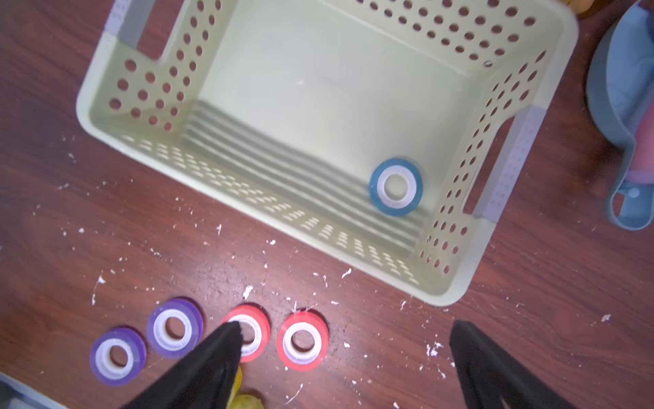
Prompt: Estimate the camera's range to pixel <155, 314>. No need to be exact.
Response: approximately 24 cm

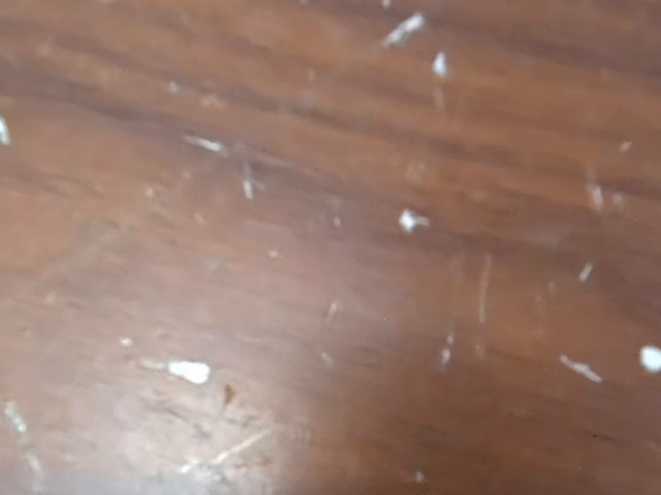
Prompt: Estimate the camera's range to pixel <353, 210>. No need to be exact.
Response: approximately 9 cm

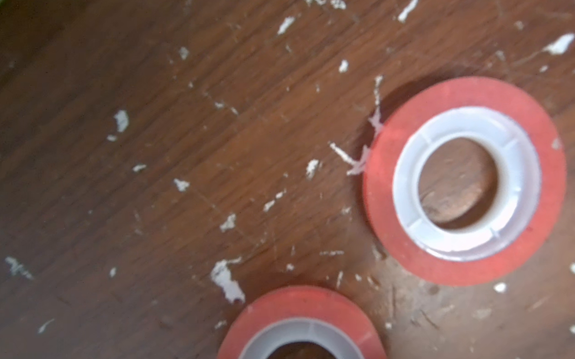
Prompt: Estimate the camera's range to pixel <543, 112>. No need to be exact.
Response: approximately 8 cm

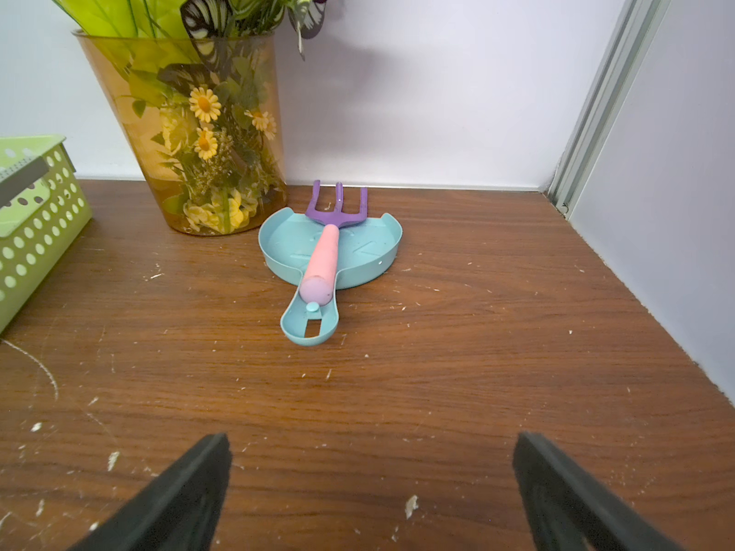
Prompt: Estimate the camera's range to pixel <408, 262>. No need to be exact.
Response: approximately 33 cm

